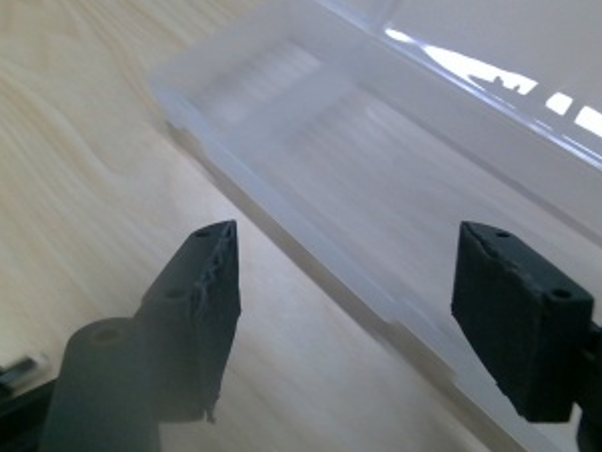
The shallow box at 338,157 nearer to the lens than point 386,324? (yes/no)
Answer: No.
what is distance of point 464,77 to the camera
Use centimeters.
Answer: Looks like 17.4cm.
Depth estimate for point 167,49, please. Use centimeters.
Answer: The camera is 19.3cm from point 167,49.
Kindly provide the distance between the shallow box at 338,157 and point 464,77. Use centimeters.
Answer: Somewhere around 6.6cm.
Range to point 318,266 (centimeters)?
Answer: Its depth is about 13.5cm.
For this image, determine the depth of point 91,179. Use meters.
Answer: That's 0.158m.
